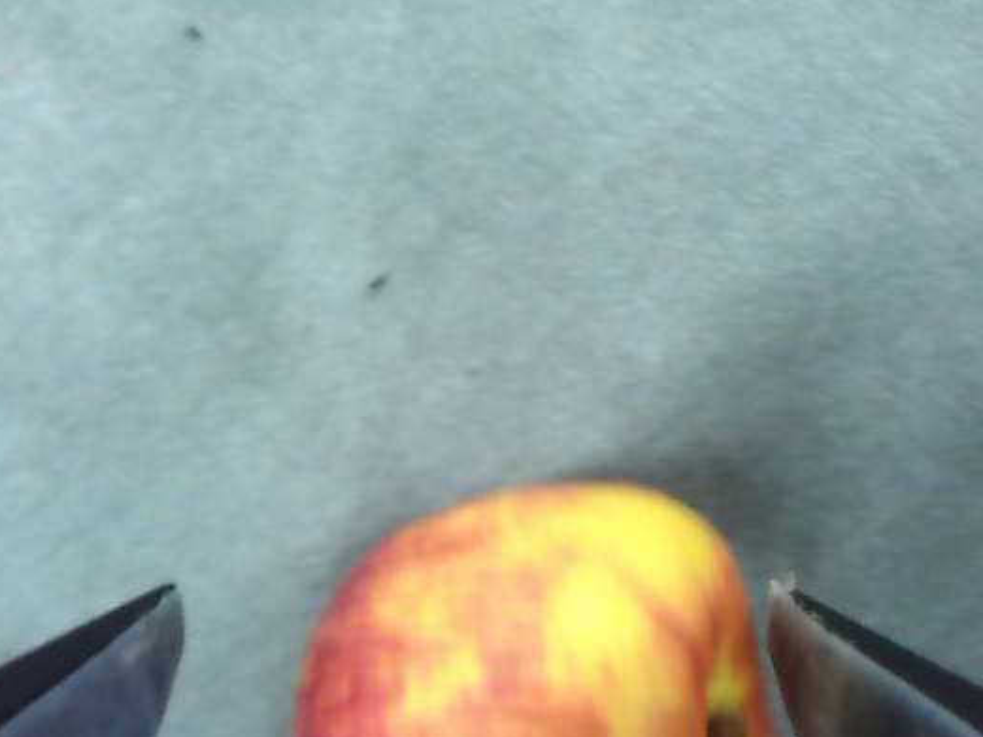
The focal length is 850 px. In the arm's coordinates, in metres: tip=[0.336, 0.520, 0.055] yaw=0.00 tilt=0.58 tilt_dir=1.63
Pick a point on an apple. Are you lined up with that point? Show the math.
Apple: pixel (549, 694)
Going straight down, the gripper lands at: (486, 608)
Offset right in the picture ≈ 0.008 m
Offset up in the picture ≈ -0.010 m
Picture right, in the arm's axes = (cos(yaw), sin(yaw)) = (cos(0.00), sin(0.00)) = (1.000, 0.000)
Picture up, in the arm's axes = (-sin(yaw), cos(yaw)) = (0.000, 1.000)
Move = offset right * picture right + offset up * picture up = 0.008 * (1.000, 0.000) + (-0.010) * (0.000, 1.000) = (0.008, -0.010) m
Goal = tip + move = (0.336, 0.520) + (0.008, -0.010) = (0.344, 0.510) m
Length of the move = sqrt(0.008^2 + (-0.010)^2) = 0.013 m
Lined up (within 0.02 m)? 0.013 < 0.02, so yes
